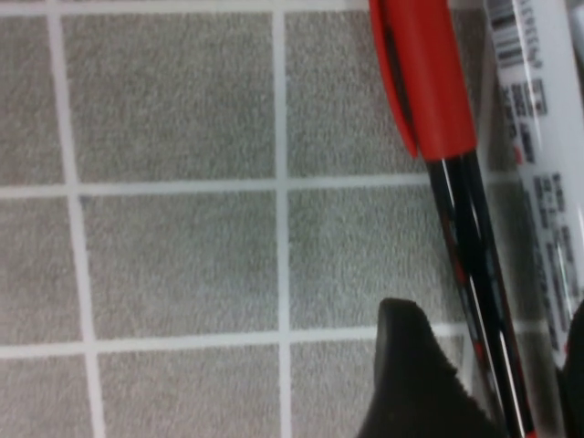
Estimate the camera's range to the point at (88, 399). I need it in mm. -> 140 mm
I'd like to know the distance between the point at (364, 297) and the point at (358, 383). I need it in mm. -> 23 mm
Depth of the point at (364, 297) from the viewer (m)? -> 0.139 m
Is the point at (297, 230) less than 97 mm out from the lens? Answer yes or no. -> No
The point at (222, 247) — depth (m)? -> 0.134 m
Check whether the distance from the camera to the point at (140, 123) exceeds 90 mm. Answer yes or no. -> Yes
